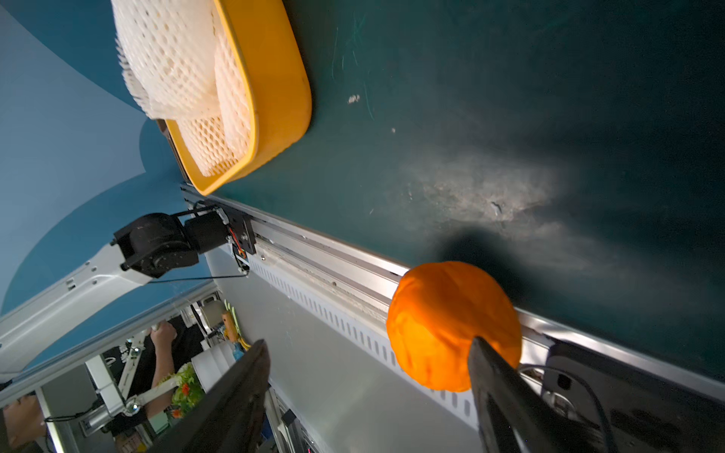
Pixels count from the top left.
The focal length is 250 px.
- Ignoring left-right and up-down, how far ahead of the fingers along the approach axis is the rail at pixel (333, 266)?
- 18 cm or so.
- Sideways, where's the rail at pixel (333, 266) compared to the fingertips?
- Roughly 4 cm to the left for the rail at pixel (333, 266).
